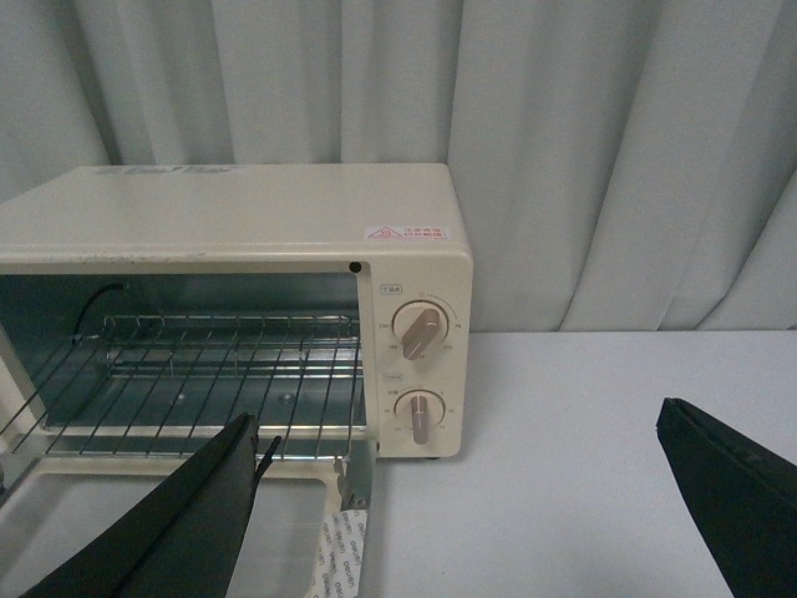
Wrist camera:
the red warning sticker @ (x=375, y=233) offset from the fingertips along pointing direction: 22.5 centimeters
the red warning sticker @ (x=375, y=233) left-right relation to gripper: Left
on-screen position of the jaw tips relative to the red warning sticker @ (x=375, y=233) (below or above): Below
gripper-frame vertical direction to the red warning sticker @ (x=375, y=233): Down
